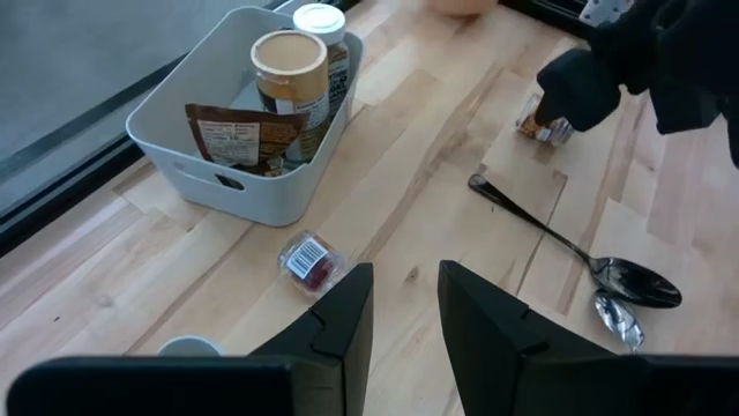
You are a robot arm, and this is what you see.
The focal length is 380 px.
Who's farther from the camera here, the surface at (463, 170) or the surface at (256, 309)? Answer: The surface at (463, 170) is further.
What's the 3D distance the surface at (152, 31) to the surface at (114, 252)? Round it. Answer: Around 203 centimeters.
Give the depth of the surface at (4, 257) relative to the camera. Round it. Answer: Around 29 centimeters.
Which one is closer to the lens, the surface at (114, 252) or the surface at (152, 31), in this image? Answer: the surface at (114, 252)
Find the distance between the surface at (407, 340) and the camera. Round it. Answer: 29 centimeters, roughly.
Estimate how far from the lens the surface at (107, 35) is. Round it. Answer: Its depth is about 182 centimeters.
Any idea how far the surface at (463, 170) is from the surface at (107, 35)? Round it. Answer: It's about 216 centimeters.
